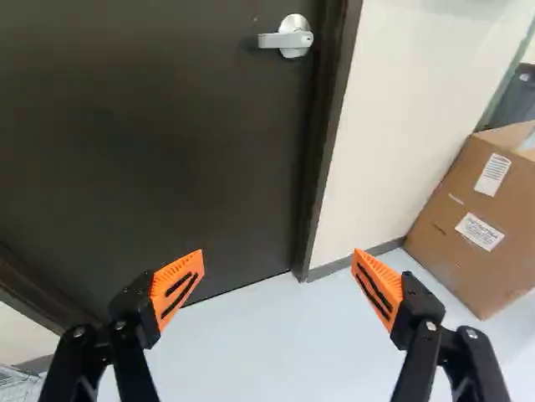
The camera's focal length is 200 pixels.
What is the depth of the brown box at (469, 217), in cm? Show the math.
True span ≈ 75.3 cm
Edge pixels: (469, 136), (469, 308)
Apparent span = 308 − 136 = 172 px
Distance from the camera = focal length × true span / apparent span = 200 × 75.3 / 172 = 87.6 cm
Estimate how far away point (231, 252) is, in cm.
79.0
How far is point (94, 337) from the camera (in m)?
0.10
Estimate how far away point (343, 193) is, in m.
0.73
